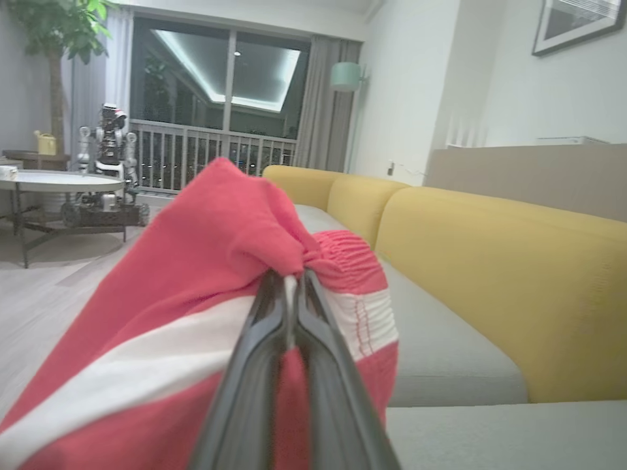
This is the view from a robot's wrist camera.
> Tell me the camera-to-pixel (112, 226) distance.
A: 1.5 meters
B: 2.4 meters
B: 2.4 meters
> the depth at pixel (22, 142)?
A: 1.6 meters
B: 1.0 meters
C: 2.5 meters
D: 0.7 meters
C: 2.5 meters
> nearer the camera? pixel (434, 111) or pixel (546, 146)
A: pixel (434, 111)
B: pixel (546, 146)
B: pixel (546, 146)
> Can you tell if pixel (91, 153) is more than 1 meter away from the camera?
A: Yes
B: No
A: Yes
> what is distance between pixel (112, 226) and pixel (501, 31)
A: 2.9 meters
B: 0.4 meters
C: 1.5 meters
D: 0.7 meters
A: 2.9 meters
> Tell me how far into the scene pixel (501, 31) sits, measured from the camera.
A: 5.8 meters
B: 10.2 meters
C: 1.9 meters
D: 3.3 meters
C: 1.9 meters
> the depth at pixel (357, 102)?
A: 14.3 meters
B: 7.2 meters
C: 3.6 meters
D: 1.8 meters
C: 3.6 meters
